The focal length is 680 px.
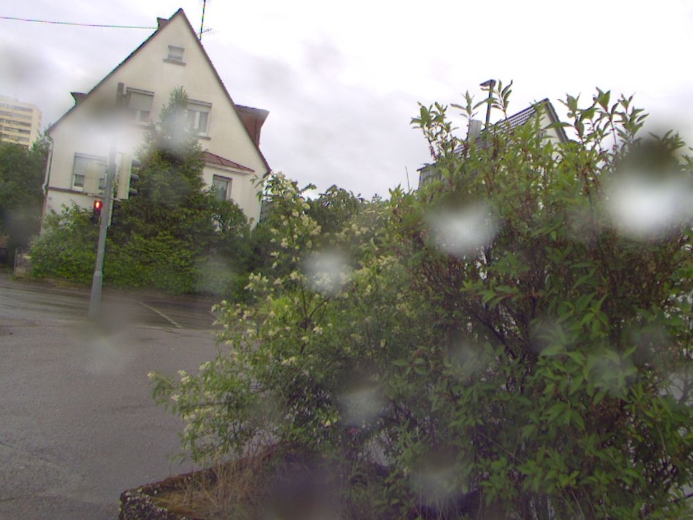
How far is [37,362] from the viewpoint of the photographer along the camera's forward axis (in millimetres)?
7551

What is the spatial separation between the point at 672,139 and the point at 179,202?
2450 centimetres

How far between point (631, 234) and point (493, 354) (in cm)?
78

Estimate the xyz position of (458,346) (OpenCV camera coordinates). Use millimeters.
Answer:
(437, 323, 2587)

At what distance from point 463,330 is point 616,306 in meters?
0.69

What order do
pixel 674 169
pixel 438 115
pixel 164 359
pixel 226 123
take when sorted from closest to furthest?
pixel 674 169 → pixel 438 115 → pixel 164 359 → pixel 226 123

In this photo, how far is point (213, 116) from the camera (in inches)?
1117

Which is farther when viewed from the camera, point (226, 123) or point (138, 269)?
point (226, 123)

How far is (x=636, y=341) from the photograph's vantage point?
202 cm

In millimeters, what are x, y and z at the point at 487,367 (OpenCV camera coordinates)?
(552, 403, 2590)

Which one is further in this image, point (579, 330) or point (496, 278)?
point (496, 278)

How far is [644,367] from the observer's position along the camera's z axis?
1829 millimetres

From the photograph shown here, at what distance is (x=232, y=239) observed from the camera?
2569cm

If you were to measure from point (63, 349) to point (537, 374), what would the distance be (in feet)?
25.0

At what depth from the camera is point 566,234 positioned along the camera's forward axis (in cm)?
209

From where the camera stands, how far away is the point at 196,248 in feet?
83.3

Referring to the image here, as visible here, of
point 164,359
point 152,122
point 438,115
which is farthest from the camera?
point 152,122

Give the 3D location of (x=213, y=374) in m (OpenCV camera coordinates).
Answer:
(-1.54, 1.29, 7.93)

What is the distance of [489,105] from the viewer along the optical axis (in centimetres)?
240

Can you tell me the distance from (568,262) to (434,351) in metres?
0.86

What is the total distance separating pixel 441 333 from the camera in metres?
2.56

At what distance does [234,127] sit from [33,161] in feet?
31.5

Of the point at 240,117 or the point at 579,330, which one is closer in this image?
the point at 579,330
